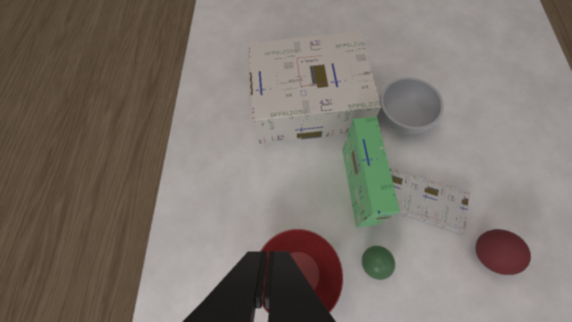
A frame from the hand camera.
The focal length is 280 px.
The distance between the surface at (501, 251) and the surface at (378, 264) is 15 centimetres.
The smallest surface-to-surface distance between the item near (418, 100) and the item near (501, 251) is 16 centimetres.
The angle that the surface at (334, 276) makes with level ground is 69°.
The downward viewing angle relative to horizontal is 68°.
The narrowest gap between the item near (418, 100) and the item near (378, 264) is 18 centimetres.
